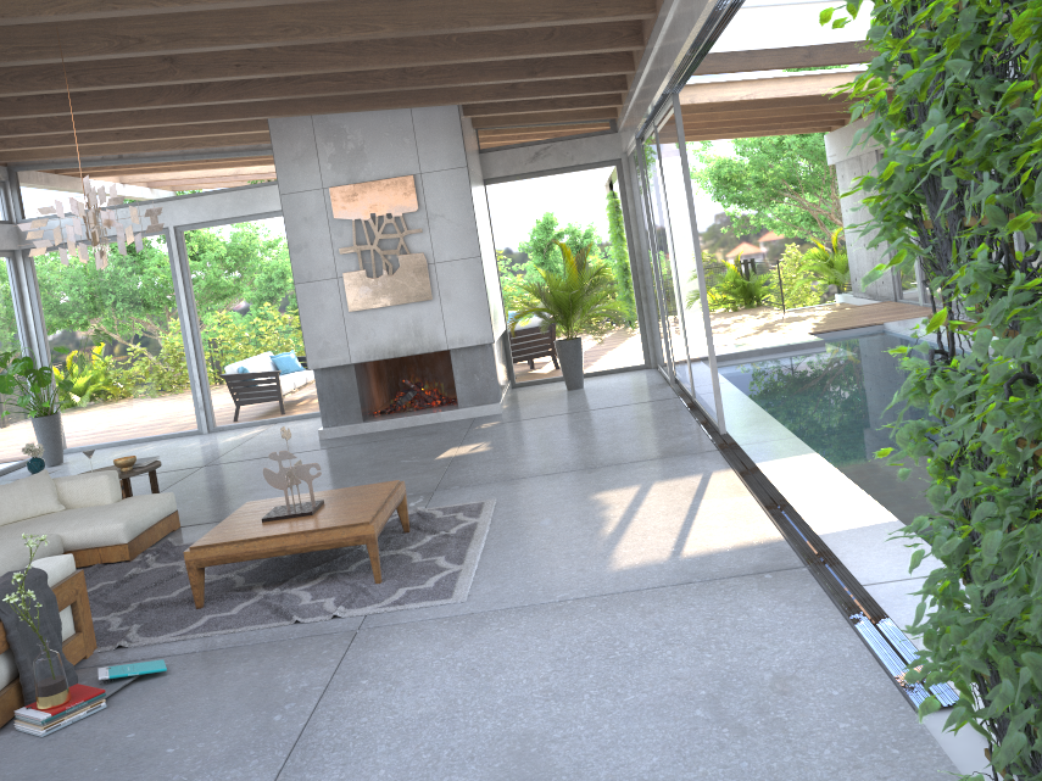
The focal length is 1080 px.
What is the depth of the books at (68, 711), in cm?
456.5
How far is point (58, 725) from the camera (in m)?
4.556
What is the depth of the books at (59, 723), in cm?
455.6
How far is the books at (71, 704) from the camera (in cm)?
456.8
